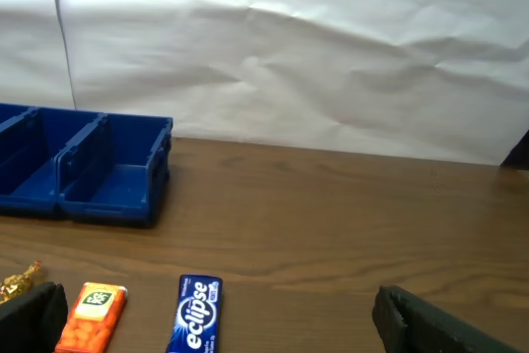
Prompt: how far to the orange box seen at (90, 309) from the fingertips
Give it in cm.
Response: 20.8 centimeters

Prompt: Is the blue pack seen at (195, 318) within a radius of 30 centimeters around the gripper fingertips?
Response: yes

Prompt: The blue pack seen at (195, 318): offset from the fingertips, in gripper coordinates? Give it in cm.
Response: left: 2.4 centimeters, down: 14.2 centimeters, forward: 10.6 centimeters

